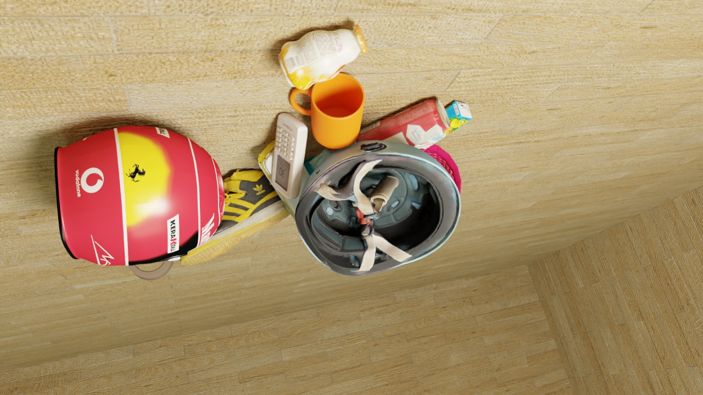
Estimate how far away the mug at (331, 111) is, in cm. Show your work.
Endpoints: (339, 73), (339, 149)
Real span ≈ 11.5 cm
Span in the image = 149 − 73 = 76 px
Focal length ≈ 500 px
Depth = focal length × real span ÷ span in the image = 500 × 11.5 ÷ 76 = 75.7 cm
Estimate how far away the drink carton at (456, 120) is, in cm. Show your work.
Endpoints: (415, 145), (469, 109)
Real span ≈ 12.2 cm
Span in the image = √((469 − 415)² + (145 − 109)²) = 65 px
Depth = focal length × real span ÷ span in the image = 500 × 12.2 ÷ 65 = 93.8 cm
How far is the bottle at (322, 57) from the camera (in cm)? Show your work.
Endpoints: (282, 71), (363, 36)
Real span ≈ 11.2 cm
Span in the image = √((363 − 282)² + (71 − 36)²) = 88 px
Depth = focal length × real span ÷ span in the image = 500 × 11.2 ÷ 88 = 63.6 cm
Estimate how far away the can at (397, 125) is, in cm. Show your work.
Endpoints: (356, 141), (441, 103)
Real span ≈ 16.6 cm
Span in the image = √((441 − 356)² + (141 − 103)²) = 93 px
Depth = focal length × real span ÷ span in the image = 500 × 16.6 ÷ 93 = 89.2 cm
